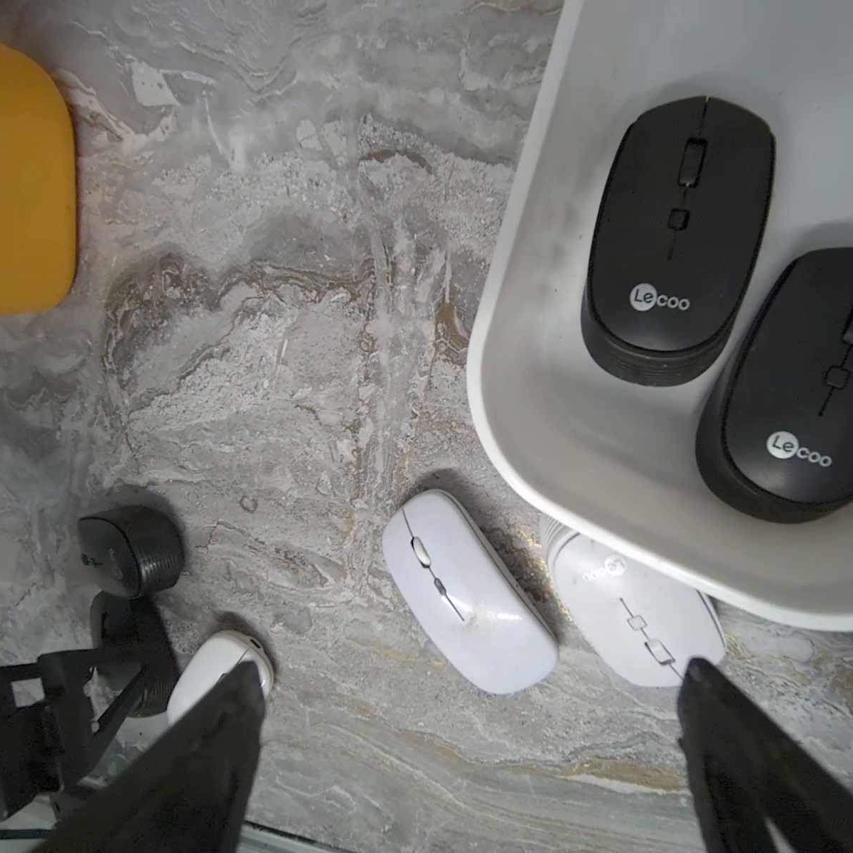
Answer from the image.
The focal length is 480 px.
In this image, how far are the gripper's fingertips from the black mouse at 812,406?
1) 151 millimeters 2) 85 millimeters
1
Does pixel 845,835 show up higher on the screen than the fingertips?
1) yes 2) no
2
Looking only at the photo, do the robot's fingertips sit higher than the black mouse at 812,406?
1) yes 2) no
2
